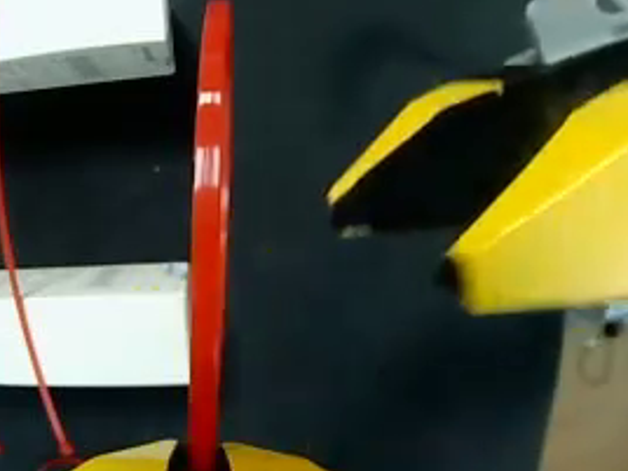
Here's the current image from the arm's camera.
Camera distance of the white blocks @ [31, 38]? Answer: Around 25.4 centimeters.
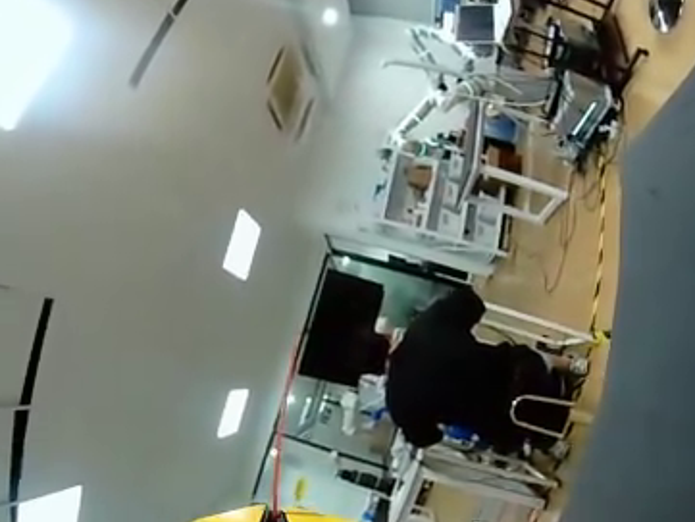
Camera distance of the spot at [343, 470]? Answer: Around 480.2 centimeters.
